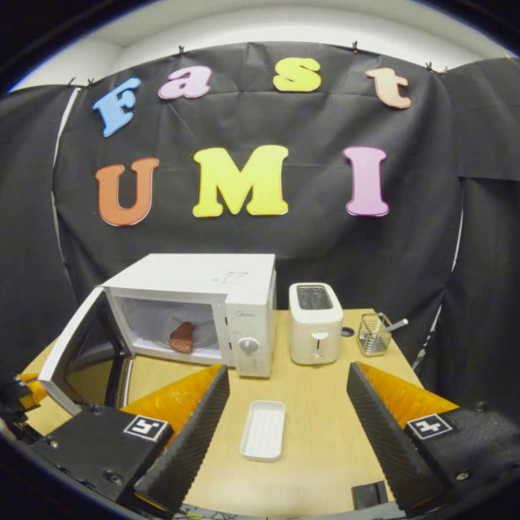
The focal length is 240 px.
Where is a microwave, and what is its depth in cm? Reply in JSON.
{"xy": [205, 291], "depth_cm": 45.9}
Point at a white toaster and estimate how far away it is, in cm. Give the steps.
Pixel: (313, 322)
Endpoints: (289, 323), (342, 323)
Size in the image = 342 - 289 = 53 px
Real size ≈ 12.0 cm
Depth = focal length * real size / size in the image = 240 * 12.0 / 53 = 54.3 cm
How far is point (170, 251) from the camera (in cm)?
89.9
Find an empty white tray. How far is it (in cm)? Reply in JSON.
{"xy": [264, 429], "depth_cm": 37.0}
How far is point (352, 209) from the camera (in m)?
0.830
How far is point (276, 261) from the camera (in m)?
0.913
